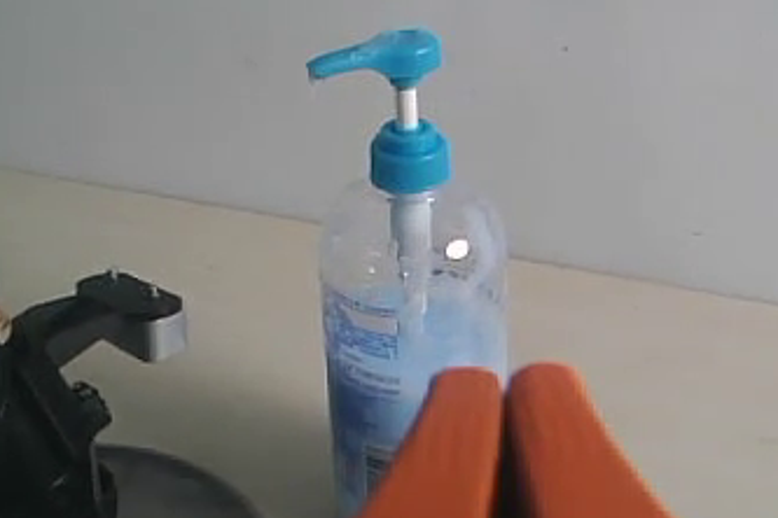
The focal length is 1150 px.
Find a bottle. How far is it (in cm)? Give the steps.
Pixel: (412, 248)
Endpoints: (320, 279), (505, 269)
Size in the image = √((505 − 320)² + (279 − 269)²) = 185 px
Physical size ≈ 8.5 cm
Depth = focal length × physical size / size in the image = 1150 × 8.5 / 185 = 52.8 cm
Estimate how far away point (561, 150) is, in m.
0.780
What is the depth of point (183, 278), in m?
0.814
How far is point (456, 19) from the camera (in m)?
0.763
